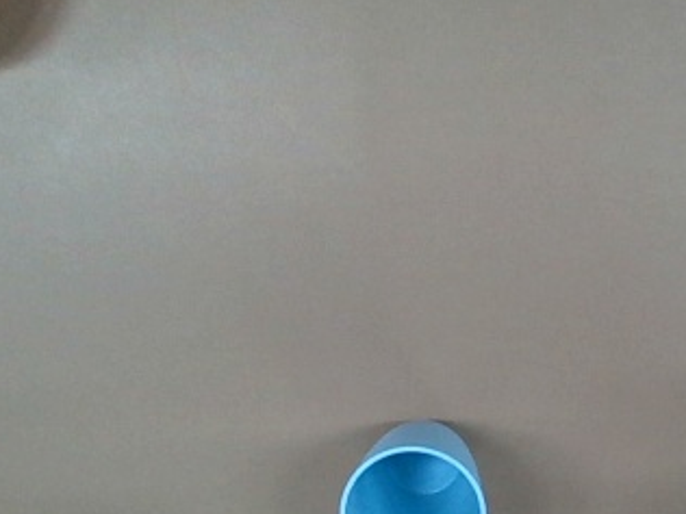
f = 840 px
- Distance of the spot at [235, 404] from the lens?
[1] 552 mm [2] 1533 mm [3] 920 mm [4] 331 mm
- [1]
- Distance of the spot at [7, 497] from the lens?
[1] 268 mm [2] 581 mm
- [2]
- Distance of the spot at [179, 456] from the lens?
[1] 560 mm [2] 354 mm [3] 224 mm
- [1]
